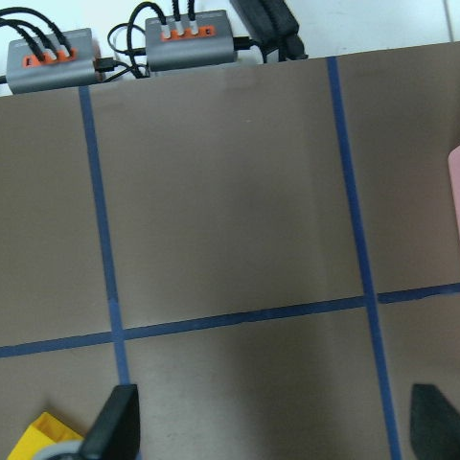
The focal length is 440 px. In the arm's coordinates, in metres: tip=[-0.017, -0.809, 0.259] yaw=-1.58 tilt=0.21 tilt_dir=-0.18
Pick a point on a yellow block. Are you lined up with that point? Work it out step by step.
Yellow block: pixel (45, 431)
Spot straight below the gripper: (249, 318)
Error right in the image ~ -0.179 m
Error up in the image ~ -0.091 m
Image right, in the arm's axes = (cos(yaw), sin(yaw)) = (cos(-1.58), sin(-1.58)) = (-0.009, -1.000)
Image up, in the arm's axes = (-sin(yaw), cos(yaw)) = (1.000, -0.009)
Move = error right * image right + error up * image up = -0.179 * (-0.009, -1.000) + (-0.091) * (1.000, -0.009) = (-0.089, 0.180) m
Target = tip + move = (-0.017, -0.809) + (-0.089, 0.180) = (-0.106, -0.629) m
Length of the move = sqrt((-0.089)**2 + 0.180**2) = 0.201 m
Lined up (within 0.02 m)? 0.201 >= 0.02, so no
